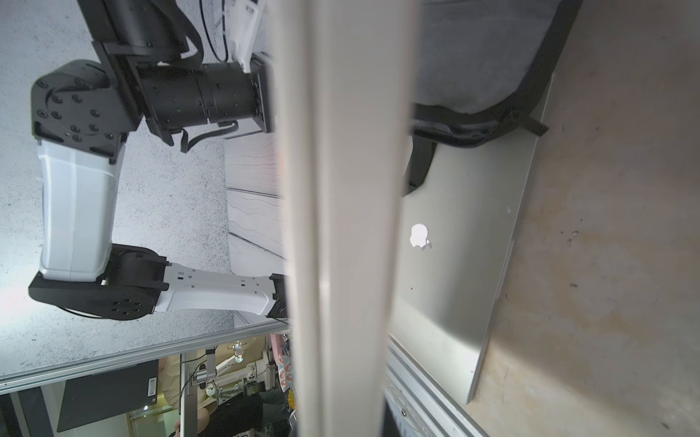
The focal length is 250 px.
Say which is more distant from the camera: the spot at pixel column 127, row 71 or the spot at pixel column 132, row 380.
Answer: spot at pixel column 132, row 380
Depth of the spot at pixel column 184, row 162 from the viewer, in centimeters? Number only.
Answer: 66.0
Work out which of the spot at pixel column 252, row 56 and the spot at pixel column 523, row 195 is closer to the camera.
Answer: spot at pixel column 523, row 195
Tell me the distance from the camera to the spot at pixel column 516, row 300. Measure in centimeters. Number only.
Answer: 21.9
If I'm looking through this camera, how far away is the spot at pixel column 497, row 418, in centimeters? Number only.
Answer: 24.1
